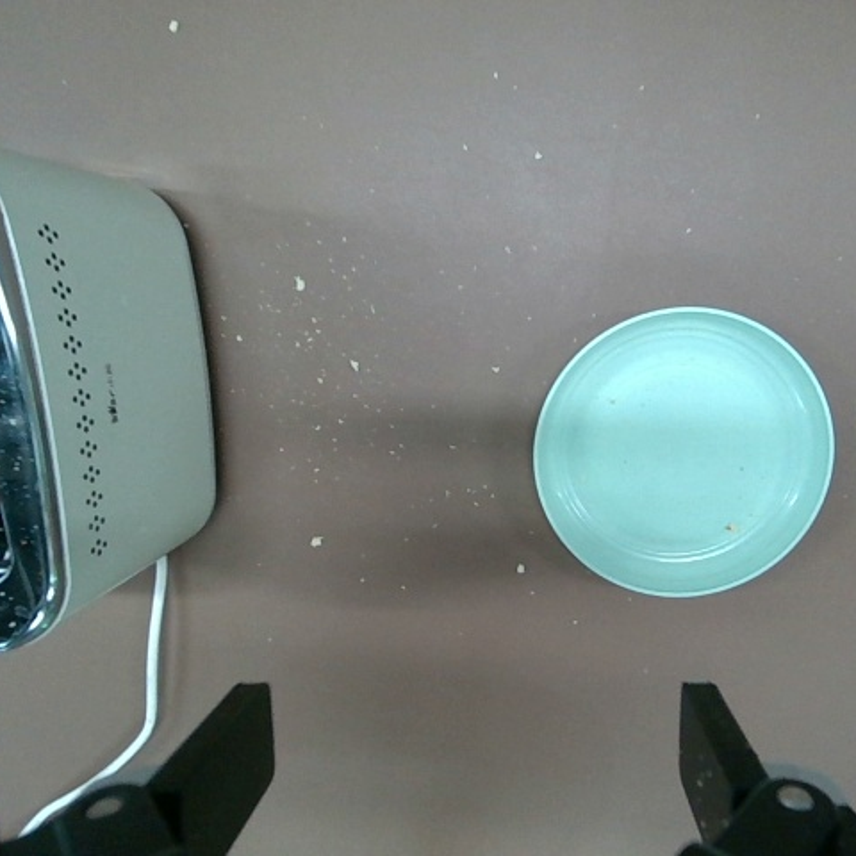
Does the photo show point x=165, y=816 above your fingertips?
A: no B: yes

A: no

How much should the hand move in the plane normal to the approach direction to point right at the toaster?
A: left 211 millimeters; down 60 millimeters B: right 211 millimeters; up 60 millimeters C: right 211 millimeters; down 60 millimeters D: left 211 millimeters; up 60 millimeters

D: left 211 millimeters; up 60 millimeters

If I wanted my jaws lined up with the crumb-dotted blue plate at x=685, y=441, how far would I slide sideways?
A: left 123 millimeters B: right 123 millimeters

B: right 123 millimeters

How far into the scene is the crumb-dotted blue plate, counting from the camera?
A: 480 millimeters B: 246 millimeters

A: 480 millimeters

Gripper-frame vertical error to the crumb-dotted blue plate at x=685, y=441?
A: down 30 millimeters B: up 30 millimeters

B: up 30 millimeters

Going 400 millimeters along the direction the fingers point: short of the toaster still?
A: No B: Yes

A: No

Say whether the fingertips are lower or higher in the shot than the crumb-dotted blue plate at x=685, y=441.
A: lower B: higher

A: lower

